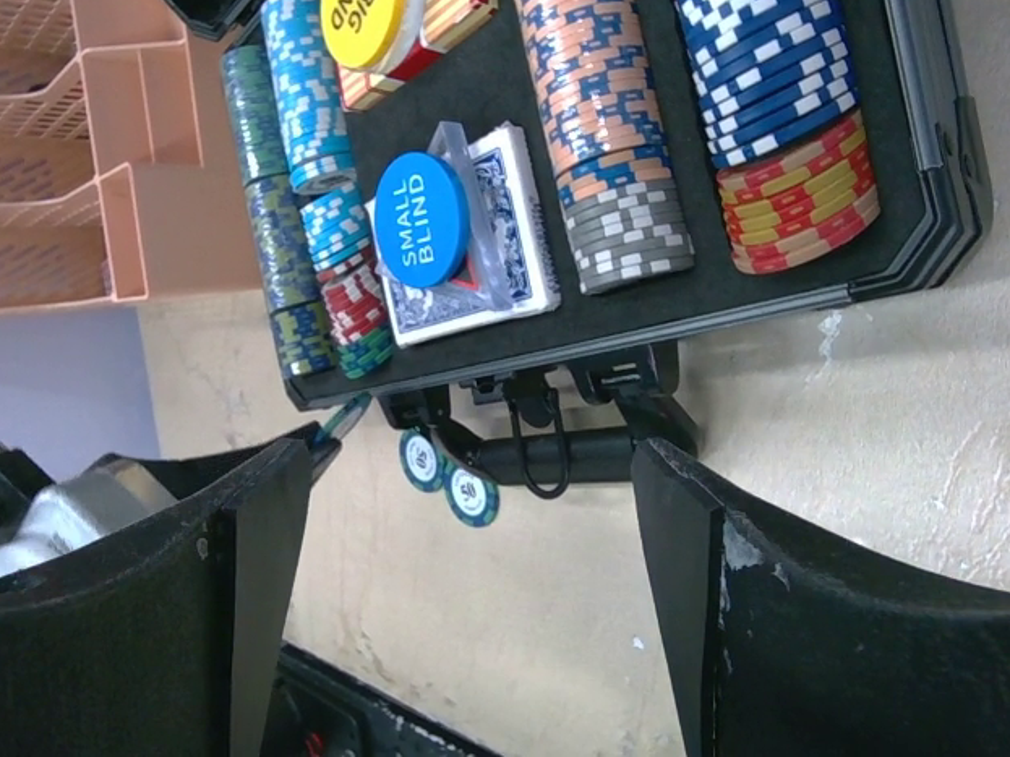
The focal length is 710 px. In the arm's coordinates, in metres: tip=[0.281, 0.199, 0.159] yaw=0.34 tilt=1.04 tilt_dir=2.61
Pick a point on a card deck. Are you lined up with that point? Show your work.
Card deck: at (516, 247)
Where the gripper would land, going straight down: (780, 372)
Gap right in the picture ~ -0.070 m
Gap up in the picture ~ 0.044 m
Picture right, in the arm's axes = (cos(yaw), sin(yaw)) = (cos(0.34), sin(0.34)) = (0.943, 0.333)
Picture up, in the arm's axes = (-sin(yaw), cos(yaw)) = (-0.333, 0.943)
Move = gap right * picture right + gap up * picture up = -0.070 * (0.943, 0.333) + 0.044 * (-0.333, 0.943) = (-0.081, 0.018) m
Goal = tip + move = (0.281, 0.199) + (-0.081, 0.018) = (0.200, 0.217) m
Length of the move = sqrt((-0.081)**2 + 0.018**2) = 0.083 m
Lined up (within 0.02 m)? 0.083 >= 0.02, so no
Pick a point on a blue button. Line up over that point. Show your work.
Blue button: at (422, 219)
Where the gripper would land, going straight down: (780, 372)
Gap right in the picture ~ -0.101 m
Gap up in the picture ~ 0.054 m
Picture right, in the arm's axes = (cos(yaw), sin(yaw)) = (cos(0.34), sin(0.34)) = (0.943, 0.333)
Picture up, in the arm's axes = (-sin(yaw), cos(yaw)) = (-0.333, 0.943)
Move = gap right * picture right + gap up * picture up = -0.101 * (0.943, 0.333) + 0.054 * (-0.333, 0.943) = (-0.113, 0.017) m
Goal = tip + move = (0.281, 0.199) + (-0.113, 0.017) = (0.168, 0.216) m
Length of the move = sqrt((-0.113)**2 + 0.017**2) = 0.114 m
Lined up before the move (within 0.02 m)? 0.114 >= 0.02, so no
